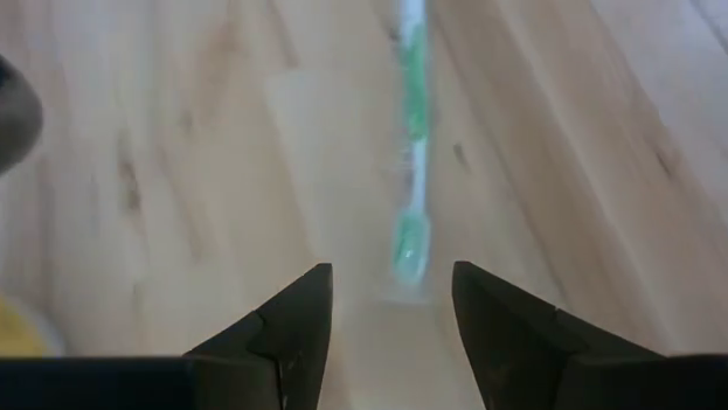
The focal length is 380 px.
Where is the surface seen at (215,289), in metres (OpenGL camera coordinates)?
(-0.068, -0.039, -0.173)

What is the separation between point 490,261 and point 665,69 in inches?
5.04

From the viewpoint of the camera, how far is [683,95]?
0.177 m

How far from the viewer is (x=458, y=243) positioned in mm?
169

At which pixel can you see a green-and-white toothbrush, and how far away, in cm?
(411,245), 17.0 cm

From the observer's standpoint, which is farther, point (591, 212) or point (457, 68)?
point (457, 68)

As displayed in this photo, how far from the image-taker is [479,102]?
0.186 meters

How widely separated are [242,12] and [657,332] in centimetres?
25.5

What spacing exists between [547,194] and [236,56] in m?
0.174

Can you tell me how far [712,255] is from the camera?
0.518 feet

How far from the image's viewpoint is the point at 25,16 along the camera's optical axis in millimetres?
228

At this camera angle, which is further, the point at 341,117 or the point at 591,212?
the point at 341,117

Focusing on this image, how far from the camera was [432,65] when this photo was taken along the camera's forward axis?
0.193m

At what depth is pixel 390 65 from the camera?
0.196m

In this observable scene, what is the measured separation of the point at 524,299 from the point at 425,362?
3.54 inches

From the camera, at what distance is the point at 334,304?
167 mm

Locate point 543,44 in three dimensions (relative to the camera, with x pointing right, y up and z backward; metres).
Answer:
(0.091, 0.081, -0.191)
